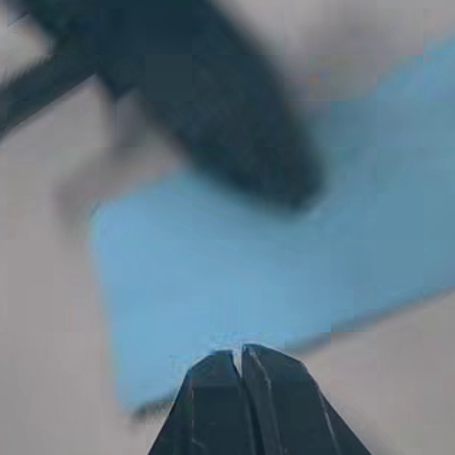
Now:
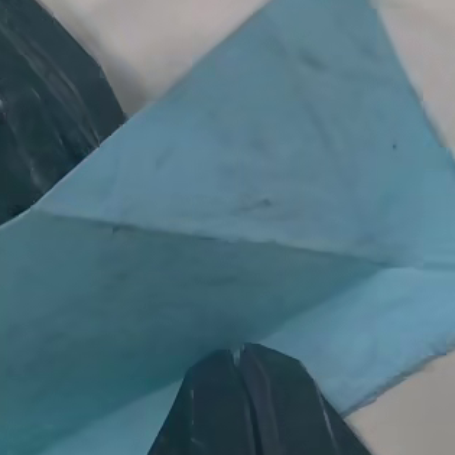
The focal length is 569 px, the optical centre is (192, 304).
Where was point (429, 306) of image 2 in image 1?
out of view
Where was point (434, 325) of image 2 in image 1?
out of view
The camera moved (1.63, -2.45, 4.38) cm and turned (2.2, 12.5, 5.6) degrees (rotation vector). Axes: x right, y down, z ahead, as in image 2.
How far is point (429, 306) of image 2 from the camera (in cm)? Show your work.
Same point in image 1: out of view, so can't triangulate
Depth by eye ≈ 9.0 cm
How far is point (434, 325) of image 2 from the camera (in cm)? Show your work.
Same point in image 1: out of view, so can't triangulate
Depth by eye ≈ 8.9 cm
